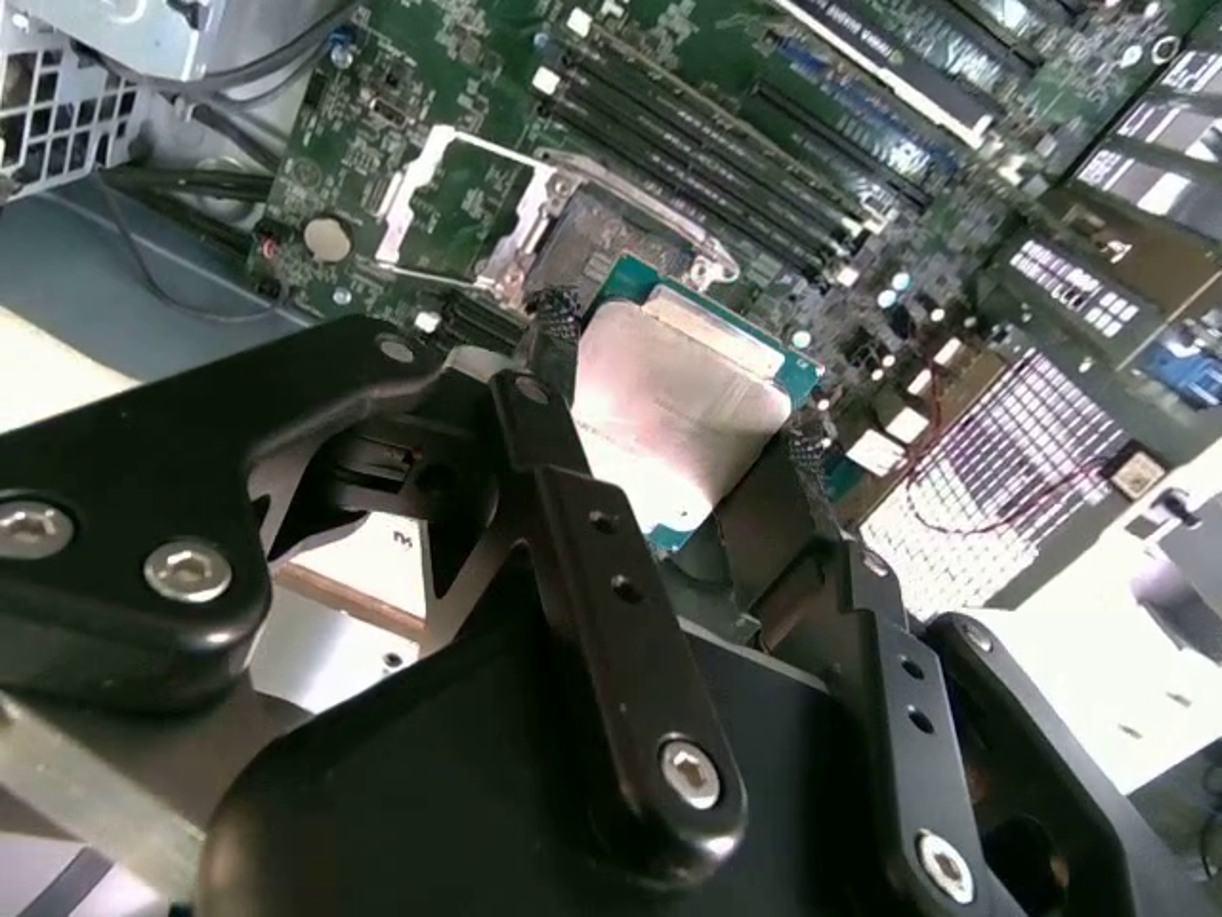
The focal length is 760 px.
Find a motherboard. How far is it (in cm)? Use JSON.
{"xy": [821, 163], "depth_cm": 31.3}
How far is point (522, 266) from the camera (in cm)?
33.8
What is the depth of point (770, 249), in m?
0.33
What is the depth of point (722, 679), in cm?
8.4
